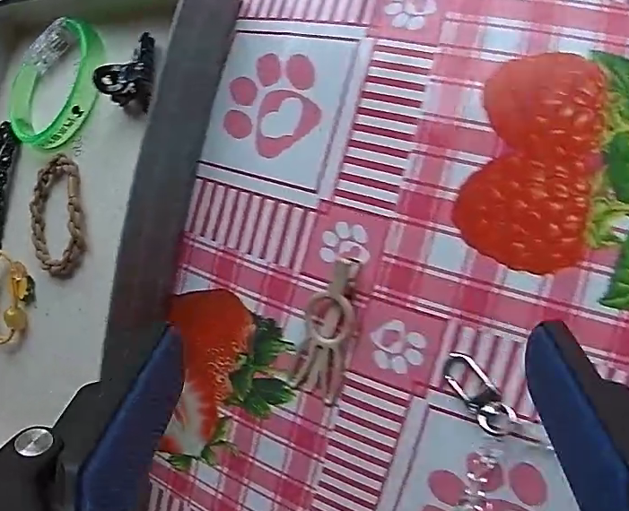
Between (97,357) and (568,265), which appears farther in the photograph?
(97,357)

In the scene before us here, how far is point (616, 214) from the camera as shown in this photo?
0.159 metres

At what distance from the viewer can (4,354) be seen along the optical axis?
0.301 metres

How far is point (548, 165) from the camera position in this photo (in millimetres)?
171

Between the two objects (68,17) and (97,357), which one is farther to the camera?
(68,17)

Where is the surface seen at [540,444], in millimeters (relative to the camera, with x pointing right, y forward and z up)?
(74, 167, -65)

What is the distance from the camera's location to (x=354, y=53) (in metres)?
0.207

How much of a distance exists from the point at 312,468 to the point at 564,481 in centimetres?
9.5

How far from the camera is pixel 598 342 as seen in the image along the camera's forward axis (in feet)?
0.525

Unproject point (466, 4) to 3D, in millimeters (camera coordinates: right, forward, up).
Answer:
(57, 187, 94)

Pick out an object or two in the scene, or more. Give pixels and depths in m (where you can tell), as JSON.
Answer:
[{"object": "tray", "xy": [152, 185], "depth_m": 0.217}, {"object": "silver chain", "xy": [491, 418]}]

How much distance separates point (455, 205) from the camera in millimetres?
186

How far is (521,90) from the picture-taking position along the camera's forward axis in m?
0.176

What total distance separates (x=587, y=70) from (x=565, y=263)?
0.220 ft

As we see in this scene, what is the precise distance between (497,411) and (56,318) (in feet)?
0.736

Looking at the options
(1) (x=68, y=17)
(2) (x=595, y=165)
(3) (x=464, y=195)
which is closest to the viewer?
(2) (x=595, y=165)

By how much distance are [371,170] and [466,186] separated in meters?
0.036

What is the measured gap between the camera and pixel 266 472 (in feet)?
0.712
